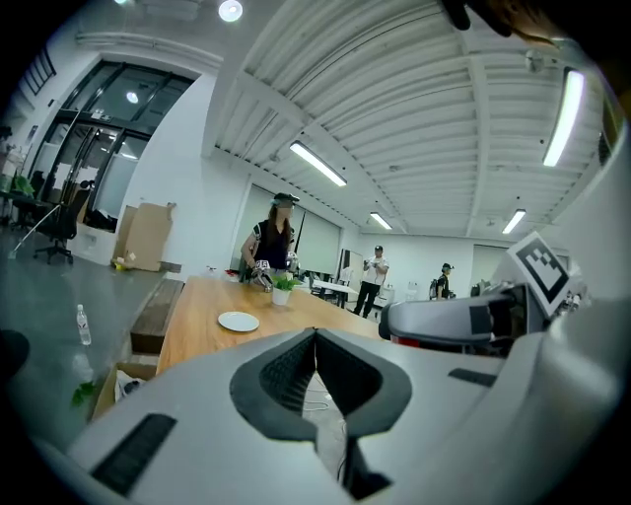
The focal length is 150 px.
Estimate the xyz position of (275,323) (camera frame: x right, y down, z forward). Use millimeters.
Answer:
(-171, 302, 600)

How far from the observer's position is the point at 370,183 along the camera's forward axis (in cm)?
263.7

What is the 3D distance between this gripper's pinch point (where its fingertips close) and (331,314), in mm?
876

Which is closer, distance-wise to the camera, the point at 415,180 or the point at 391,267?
the point at 415,180

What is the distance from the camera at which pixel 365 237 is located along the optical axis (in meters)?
5.46

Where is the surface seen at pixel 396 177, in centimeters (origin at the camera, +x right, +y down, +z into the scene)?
(154.7, -145.1, 242.9)

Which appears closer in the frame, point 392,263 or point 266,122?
point 266,122

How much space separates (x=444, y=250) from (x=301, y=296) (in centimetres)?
470.8

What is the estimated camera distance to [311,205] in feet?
13.86

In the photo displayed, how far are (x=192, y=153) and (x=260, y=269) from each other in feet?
10.49

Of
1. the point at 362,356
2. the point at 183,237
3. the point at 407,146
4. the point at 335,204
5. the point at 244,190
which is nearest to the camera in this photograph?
the point at 362,356

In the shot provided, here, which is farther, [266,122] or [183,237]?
[183,237]

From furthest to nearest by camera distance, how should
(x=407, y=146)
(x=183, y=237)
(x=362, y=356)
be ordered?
(x=183, y=237) > (x=407, y=146) > (x=362, y=356)

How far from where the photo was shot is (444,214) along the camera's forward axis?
3004 mm

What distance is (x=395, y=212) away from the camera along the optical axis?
3.61m

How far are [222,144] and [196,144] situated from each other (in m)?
0.58

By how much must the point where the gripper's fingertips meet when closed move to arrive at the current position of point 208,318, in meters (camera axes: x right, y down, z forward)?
(-0.405, 0.188, 0.350)

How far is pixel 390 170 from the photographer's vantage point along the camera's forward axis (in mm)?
2257

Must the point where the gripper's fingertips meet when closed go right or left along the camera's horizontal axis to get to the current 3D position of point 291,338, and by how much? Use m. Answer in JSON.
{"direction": "left", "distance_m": 0.024}

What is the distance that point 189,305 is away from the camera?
0.50 m

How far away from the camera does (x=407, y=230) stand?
4366 millimetres

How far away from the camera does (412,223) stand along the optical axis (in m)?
4.09

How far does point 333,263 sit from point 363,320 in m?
4.39

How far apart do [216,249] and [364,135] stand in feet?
11.00

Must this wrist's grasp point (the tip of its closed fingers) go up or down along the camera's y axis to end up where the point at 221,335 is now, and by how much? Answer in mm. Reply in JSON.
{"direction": "down", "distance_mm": 205}

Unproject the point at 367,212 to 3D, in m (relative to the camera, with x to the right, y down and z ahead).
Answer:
(1.565, -1.232, 4.241)

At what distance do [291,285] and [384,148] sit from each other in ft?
7.88
